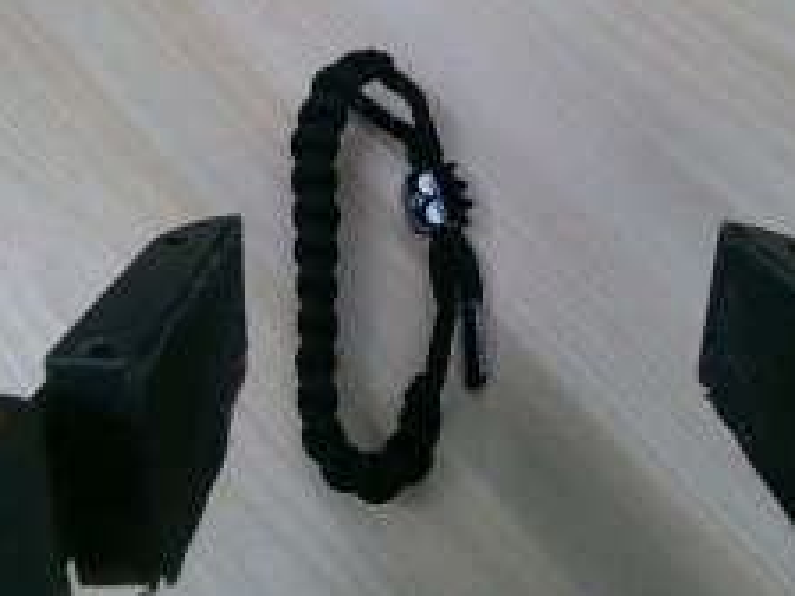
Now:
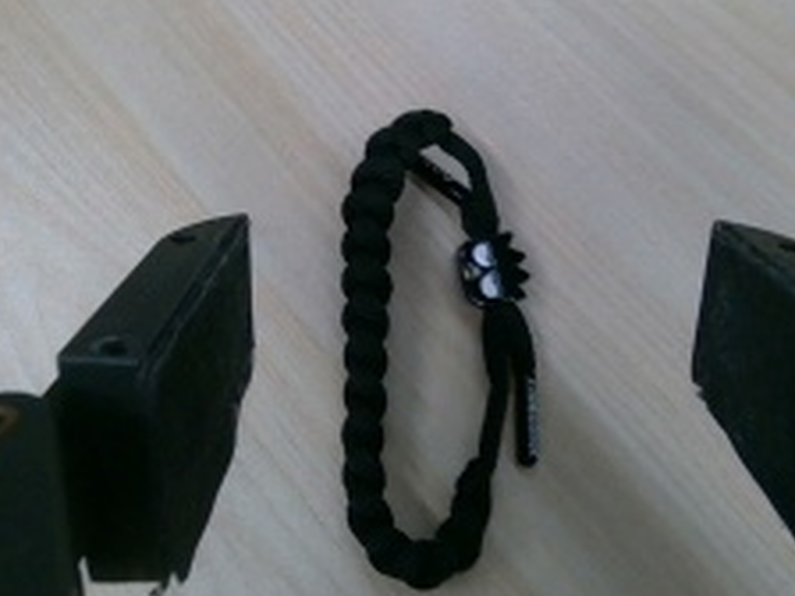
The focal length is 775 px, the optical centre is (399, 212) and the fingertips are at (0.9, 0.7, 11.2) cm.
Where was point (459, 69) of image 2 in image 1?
[403, 18]
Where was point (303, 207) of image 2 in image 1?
[257, 151]
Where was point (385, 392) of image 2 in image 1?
[335, 316]
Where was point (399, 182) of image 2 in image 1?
[343, 116]
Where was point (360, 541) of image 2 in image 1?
[313, 458]
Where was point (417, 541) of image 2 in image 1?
[366, 452]
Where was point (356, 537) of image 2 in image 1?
[310, 455]
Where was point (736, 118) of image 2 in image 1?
[669, 55]
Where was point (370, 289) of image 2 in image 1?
[319, 218]
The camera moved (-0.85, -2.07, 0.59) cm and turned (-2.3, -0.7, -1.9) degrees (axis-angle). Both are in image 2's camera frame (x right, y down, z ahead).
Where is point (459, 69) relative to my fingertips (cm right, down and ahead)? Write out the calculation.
Same point in image 1: (403, 18)
Lens distortion: small
Without the rotation = (403, 18) rotated by (2.3, 0.7, 1.9) degrees = (420, -15)
Disparity in y = -15 - 69 = -84 px
Pixels from centre = -15 - 212 = -227 px
Depth = (focal length * move down - pixels from centre * move ahead) / disparity = (775 * (-2.07) - (-227) * 0.59) / (-84) = (-1604.25 - (-133.93)) / (-84) = -1470.32 / (-84) = 17.5 cm
Right of the camera = (x - centre x) * depth / focal length = (459 - 399) * 17.5 / 775 = 1.4 cm
Down from the camera = (y - centre y) * depth / focal length = (69 - 212) * 17.5 / 775 = -3.2 cm
Offset = (right, down, depth) - fingertips = (1.4, -3.2, 17.5) - (0.9, 0.7, 11.2) = (0.5, -3.9, 6.3) cm
Between the fingers? no
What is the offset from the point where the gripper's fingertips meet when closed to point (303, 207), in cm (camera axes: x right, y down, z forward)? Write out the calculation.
Same point in image 1: (257, 151)
Lens distortion: small
Without the rotation = (257, 151) rotated by (2.3, 0.7, 1.9) degrees = (269, 115)
Disparity in y = 115 - 207 = -92 px
Pixels from centre = 115 - 212 = -97 px
Depth = (focal length * move down - pixels from centre * move ahead) / disparity = (775 * (-2.07) - (-97) * 0.59) / (-92) = (-1604.25 - (-57.23)) / (-92) = -1547.02 / (-92) = 16.8 cm
Right of the camera = (x - centre x) * depth / focal length = (303 - 399) * 16.8 / 775 = -2.1 cm
Down from the camera = (y - centre y) * depth / focal length = (207 - 212) * 16.8 / 775 = -0.1 cm
Offset = (right, down, depth) - fingertips = (-2.1, -0.1, 16.8) - (0.9, 0.7, 11.2) = (-3.0, -0.8, 5.6) cm
Between the fingers? no
